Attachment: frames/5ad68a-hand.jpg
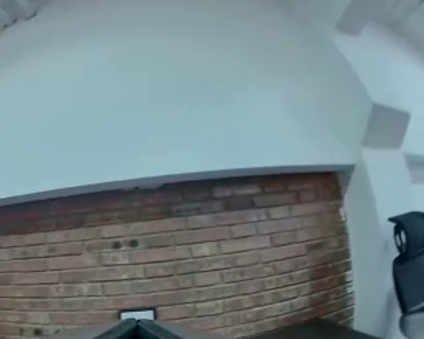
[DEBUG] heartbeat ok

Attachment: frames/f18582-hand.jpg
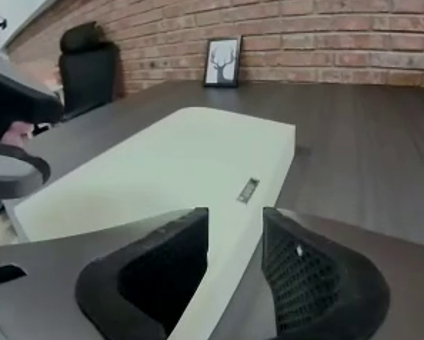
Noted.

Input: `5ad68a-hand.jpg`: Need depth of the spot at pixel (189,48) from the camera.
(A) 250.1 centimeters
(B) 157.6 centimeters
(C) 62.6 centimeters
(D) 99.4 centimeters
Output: (D) 99.4 centimeters
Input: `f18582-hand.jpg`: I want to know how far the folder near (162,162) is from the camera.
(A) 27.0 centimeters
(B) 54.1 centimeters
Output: (A) 27.0 centimeters
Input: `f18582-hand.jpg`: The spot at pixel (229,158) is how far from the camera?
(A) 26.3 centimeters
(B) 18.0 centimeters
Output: (A) 26.3 centimeters
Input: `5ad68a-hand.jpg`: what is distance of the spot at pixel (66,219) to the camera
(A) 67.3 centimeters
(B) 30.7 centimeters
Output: (A) 67.3 centimeters
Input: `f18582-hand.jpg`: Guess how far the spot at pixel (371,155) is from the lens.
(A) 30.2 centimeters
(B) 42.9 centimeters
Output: (A) 30.2 centimeters
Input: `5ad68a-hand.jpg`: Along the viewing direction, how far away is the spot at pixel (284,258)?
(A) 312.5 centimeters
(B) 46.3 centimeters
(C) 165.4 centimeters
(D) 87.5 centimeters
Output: (D) 87.5 centimeters
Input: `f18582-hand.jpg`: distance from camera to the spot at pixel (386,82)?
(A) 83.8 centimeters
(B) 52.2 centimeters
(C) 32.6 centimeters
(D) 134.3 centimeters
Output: (B) 52.2 centimeters
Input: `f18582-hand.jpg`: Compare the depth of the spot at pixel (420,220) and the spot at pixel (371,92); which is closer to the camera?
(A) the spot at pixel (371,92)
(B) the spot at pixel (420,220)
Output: (B) the spot at pixel (420,220)
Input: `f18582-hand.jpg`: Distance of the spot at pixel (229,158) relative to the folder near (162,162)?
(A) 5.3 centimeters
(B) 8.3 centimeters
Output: (B) 8.3 centimeters
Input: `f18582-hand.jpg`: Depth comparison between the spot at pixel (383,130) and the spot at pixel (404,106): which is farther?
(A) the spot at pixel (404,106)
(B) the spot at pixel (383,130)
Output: (A) the spot at pixel (404,106)
